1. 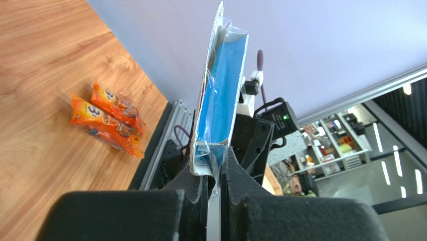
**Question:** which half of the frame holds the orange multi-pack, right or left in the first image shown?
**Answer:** Left

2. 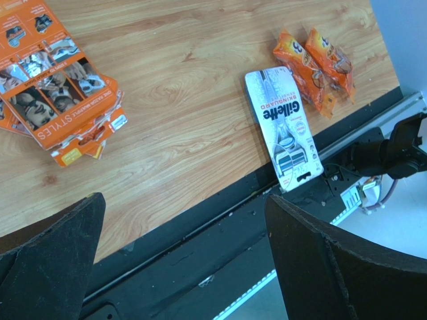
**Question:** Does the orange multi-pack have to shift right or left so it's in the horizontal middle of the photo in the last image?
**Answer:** Right

